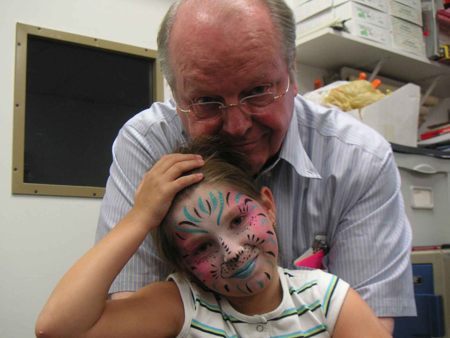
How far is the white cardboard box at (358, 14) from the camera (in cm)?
245.7
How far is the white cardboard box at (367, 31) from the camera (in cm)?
247.1
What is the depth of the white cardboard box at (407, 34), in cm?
268.8
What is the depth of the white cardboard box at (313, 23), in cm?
253.1
